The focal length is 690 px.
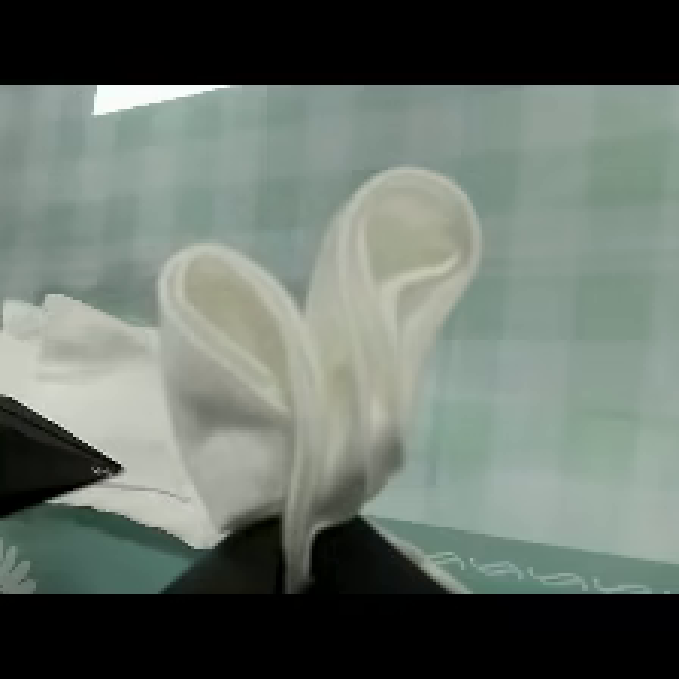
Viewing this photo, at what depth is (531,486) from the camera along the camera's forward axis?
1.315ft

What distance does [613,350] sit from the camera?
384mm

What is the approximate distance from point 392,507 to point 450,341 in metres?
0.112

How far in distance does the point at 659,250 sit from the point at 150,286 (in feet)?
1.212

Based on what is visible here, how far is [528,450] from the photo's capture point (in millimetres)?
403

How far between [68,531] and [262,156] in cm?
34.6

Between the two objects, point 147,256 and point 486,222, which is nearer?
point 486,222

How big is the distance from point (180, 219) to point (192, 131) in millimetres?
73

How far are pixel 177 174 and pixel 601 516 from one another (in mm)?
404

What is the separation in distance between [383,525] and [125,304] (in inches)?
11.31

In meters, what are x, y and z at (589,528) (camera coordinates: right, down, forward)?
(0.162, 0.084, 0.384)

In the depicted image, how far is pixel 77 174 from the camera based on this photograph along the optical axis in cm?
63.3

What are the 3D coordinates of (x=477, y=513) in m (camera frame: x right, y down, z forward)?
(0.109, 0.082, 0.415)

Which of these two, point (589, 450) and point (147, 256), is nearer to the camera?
point (589, 450)

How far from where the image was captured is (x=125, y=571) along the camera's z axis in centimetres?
54.6

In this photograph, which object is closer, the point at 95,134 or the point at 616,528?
the point at 616,528

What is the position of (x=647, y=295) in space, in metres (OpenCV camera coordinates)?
(0.190, -0.044, 0.377)

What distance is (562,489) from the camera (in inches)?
15.45

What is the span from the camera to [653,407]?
0.372 metres

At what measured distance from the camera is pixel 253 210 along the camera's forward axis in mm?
522

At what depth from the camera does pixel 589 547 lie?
0.383m
